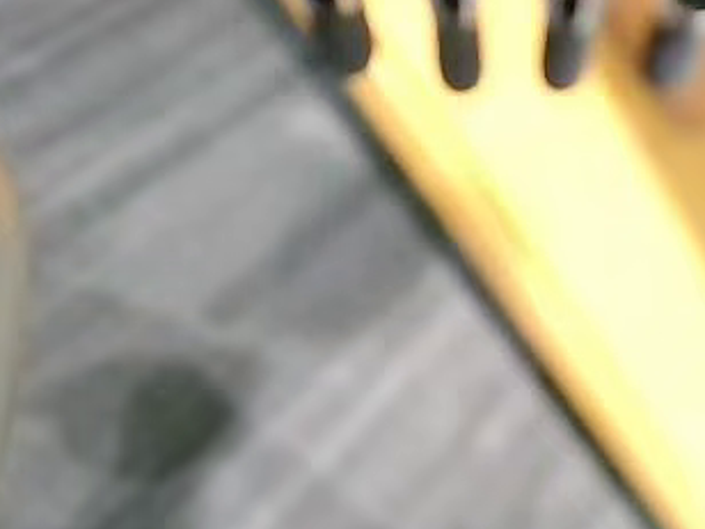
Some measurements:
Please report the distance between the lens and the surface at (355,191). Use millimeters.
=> 618
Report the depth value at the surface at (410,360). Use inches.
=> 25.1
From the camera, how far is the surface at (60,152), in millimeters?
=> 542
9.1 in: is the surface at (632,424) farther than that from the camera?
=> yes
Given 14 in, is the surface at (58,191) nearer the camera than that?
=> no
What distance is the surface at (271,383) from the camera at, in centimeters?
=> 59.1
